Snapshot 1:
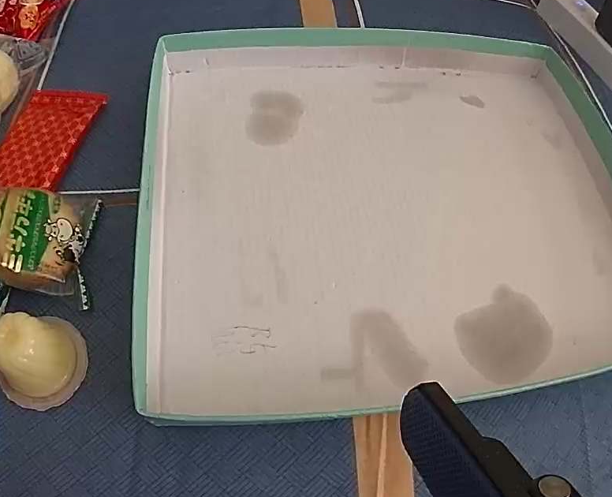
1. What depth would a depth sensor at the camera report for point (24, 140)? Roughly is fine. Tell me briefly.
Looks like 0.26m.
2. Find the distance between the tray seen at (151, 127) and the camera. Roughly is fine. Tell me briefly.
Estimated at 0.24m.
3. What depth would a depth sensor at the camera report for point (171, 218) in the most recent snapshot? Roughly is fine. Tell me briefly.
Somewhere near 0.25m.
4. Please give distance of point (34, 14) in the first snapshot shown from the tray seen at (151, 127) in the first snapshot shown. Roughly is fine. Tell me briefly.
I'd say 0.18m.
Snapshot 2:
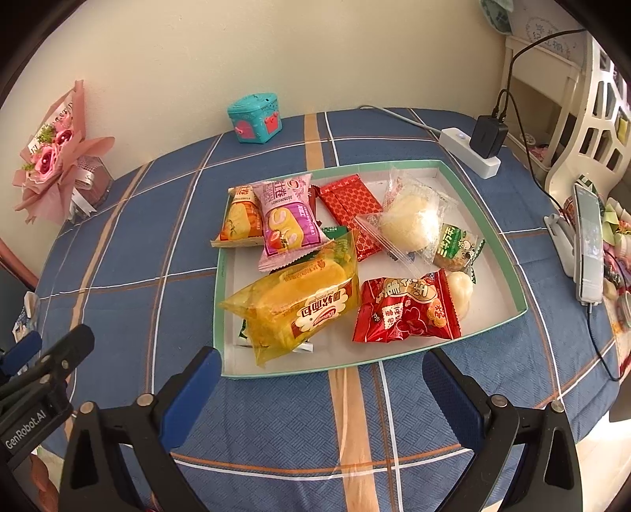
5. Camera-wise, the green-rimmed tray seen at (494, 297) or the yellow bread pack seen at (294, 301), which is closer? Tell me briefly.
The nearer one is the yellow bread pack.
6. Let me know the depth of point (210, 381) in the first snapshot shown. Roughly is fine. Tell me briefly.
Estimated at 0.21m.
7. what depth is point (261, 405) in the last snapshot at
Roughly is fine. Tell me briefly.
Roughly 0.19m.
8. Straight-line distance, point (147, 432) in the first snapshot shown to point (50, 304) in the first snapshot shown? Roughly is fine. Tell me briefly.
approx 0.08m
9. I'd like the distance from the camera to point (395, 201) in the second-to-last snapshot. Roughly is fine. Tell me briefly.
Approximately 0.27m.
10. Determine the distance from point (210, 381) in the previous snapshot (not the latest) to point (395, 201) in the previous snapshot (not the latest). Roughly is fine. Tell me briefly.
It's about 0.14m.
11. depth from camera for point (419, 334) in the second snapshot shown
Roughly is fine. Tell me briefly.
Looks like 0.18m.
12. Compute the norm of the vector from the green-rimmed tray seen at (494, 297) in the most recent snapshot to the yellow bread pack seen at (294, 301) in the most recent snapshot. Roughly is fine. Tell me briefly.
The distance is about 0.21m.
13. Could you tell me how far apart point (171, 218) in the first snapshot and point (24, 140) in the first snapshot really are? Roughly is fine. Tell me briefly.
Approximately 0.11m.
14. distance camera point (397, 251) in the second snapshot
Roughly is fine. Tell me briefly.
It's 0.21m away.
